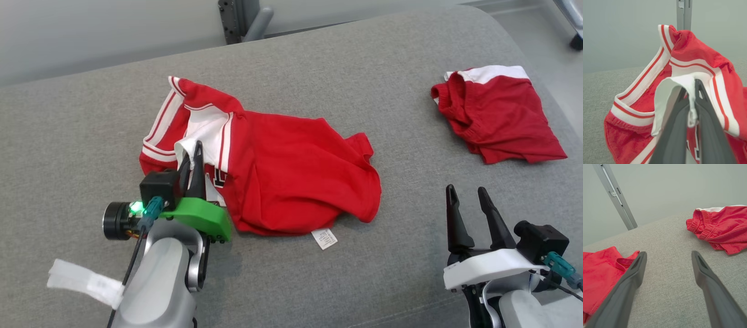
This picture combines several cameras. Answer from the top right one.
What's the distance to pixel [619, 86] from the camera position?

11.0 in

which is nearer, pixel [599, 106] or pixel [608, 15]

Pixel [599, 106]

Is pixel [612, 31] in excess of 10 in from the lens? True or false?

True

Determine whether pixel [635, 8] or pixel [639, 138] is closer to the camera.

Pixel [639, 138]

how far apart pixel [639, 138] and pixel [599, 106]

4.2 in

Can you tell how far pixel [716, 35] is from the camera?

24.7 in

